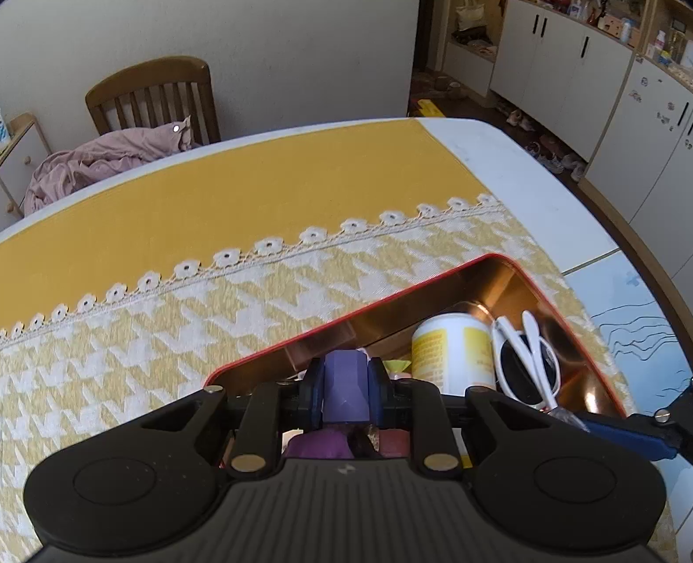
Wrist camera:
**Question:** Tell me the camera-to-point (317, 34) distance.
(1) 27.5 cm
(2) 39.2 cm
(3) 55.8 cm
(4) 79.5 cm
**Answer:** (4)

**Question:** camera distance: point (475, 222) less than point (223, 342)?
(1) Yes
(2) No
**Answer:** (2)

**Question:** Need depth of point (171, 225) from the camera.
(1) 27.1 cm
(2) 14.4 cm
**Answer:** (1)

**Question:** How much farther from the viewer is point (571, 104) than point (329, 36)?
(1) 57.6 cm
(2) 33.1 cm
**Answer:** (1)

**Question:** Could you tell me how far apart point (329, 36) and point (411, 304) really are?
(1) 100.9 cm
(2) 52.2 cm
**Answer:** (1)

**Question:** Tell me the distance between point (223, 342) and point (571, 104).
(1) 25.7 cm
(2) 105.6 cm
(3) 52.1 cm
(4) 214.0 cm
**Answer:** (4)

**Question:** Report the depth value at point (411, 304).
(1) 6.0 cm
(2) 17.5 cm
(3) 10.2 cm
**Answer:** (2)

